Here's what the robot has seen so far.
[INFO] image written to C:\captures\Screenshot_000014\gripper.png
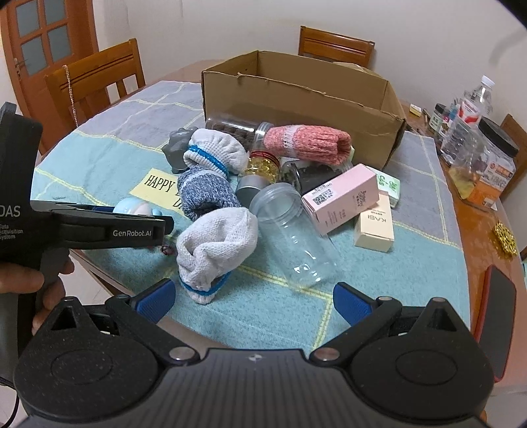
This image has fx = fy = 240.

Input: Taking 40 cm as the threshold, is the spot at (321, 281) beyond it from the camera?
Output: Nope
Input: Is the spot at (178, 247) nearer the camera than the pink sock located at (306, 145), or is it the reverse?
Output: spot at (178, 247)
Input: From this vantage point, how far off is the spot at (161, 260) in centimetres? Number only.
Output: 23.1
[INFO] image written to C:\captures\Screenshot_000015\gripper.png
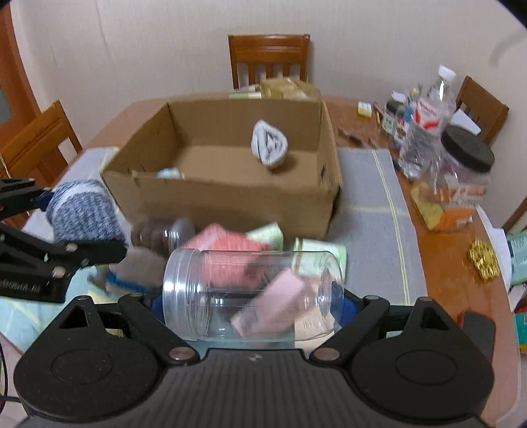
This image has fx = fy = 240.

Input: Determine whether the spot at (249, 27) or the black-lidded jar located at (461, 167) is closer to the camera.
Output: black-lidded jar located at (461, 167)
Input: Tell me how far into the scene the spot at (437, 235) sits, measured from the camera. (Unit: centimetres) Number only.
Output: 31.0
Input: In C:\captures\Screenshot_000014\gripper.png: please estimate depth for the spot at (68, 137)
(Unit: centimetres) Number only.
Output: 39.2
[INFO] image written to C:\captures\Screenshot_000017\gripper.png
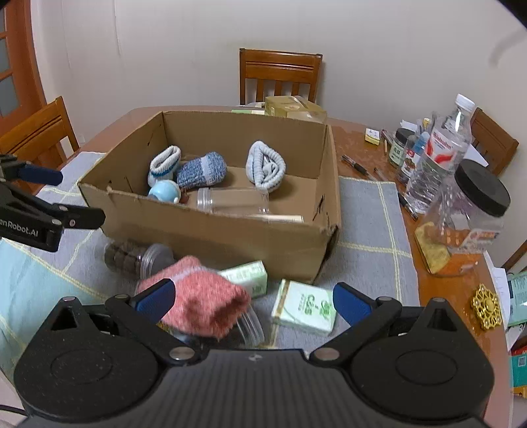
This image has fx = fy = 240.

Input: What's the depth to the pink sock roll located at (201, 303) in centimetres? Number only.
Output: 16.3
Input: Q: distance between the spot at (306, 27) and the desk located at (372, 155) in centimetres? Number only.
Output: 82.5
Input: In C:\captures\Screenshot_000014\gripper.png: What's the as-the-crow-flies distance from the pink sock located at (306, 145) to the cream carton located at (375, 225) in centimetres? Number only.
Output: 11.2
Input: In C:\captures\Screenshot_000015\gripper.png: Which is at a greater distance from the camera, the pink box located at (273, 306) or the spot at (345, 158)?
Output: spot at (345, 158)
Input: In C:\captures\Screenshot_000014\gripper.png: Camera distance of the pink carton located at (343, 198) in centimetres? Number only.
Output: 23.0
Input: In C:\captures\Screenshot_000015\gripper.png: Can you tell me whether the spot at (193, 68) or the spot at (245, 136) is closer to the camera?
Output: spot at (245, 136)
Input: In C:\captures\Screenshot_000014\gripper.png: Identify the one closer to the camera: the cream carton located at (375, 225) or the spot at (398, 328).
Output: spot at (398, 328)
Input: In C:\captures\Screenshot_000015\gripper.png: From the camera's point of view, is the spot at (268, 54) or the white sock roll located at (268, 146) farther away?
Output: spot at (268, 54)
